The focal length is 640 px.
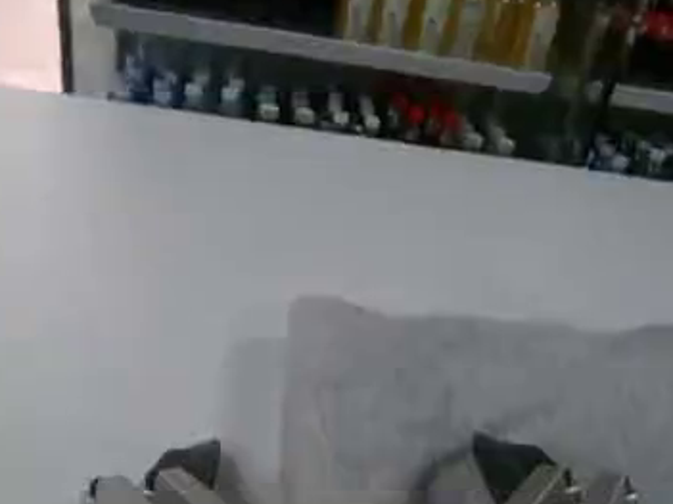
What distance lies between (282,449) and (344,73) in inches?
51.65

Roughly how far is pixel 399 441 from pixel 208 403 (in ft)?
0.255

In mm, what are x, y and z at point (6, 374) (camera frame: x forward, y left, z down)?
(244, 131, 49)

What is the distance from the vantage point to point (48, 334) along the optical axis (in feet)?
0.886

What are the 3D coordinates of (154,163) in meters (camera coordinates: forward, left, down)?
(0.444, 0.128, -0.061)

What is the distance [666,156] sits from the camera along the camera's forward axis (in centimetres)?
142.3

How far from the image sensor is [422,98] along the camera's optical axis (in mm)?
1449

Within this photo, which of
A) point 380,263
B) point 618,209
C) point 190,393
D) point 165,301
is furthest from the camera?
point 618,209

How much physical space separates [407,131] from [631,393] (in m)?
1.088

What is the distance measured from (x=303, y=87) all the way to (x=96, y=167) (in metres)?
1.071

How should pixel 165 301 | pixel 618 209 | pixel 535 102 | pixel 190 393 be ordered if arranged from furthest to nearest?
pixel 535 102
pixel 618 209
pixel 165 301
pixel 190 393

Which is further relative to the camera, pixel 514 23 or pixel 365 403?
pixel 514 23

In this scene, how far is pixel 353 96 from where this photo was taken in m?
1.461

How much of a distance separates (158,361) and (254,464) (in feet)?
0.227

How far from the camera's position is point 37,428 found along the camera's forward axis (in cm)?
22.3

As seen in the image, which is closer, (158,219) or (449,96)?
(158,219)

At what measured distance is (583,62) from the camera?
121.8 cm

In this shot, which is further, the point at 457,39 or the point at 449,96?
the point at 449,96

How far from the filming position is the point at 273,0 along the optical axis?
123.1 cm

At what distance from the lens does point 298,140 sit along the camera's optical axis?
1.738ft

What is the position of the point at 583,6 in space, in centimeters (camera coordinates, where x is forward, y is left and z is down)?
(122.0, -45.7, -45.2)

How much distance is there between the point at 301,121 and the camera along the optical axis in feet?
4.279

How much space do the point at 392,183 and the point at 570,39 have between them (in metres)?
0.942
